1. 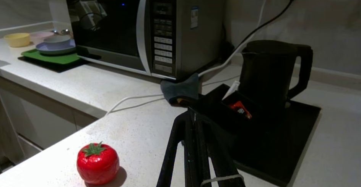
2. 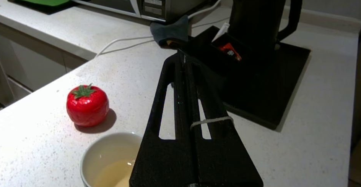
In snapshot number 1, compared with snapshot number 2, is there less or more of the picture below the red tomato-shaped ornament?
less
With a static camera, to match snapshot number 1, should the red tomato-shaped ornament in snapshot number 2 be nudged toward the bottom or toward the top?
toward the bottom
